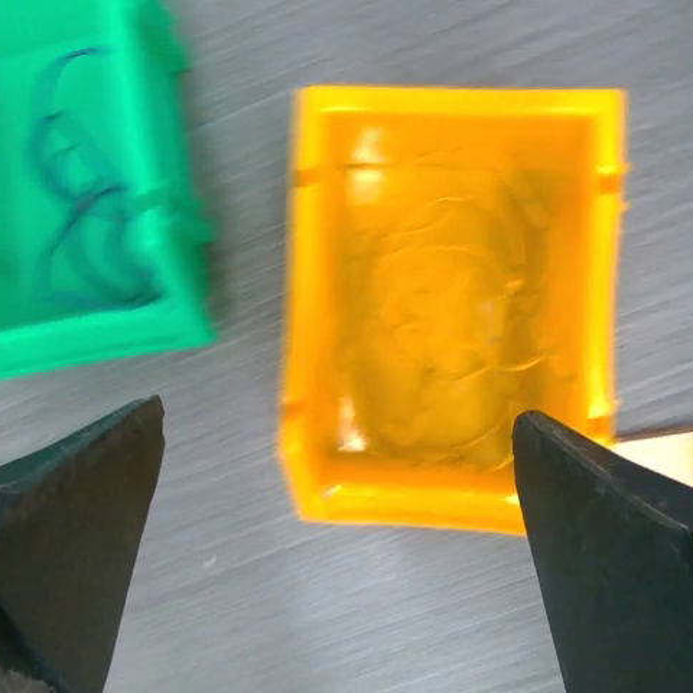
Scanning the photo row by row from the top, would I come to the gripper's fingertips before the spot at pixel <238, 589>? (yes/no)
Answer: Yes.
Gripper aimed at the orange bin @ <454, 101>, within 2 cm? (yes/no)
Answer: No
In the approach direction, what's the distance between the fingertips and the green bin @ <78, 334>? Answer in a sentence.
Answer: For the fingertips to be even with the green bin @ <78, 334>, the arm must advance 10.1 cm.
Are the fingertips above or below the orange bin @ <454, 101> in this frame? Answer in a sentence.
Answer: The fingertips appear below the orange bin @ <454, 101> in the frame.
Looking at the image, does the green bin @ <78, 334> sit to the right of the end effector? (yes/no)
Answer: No
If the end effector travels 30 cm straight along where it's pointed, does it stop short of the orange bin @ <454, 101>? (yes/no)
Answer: No
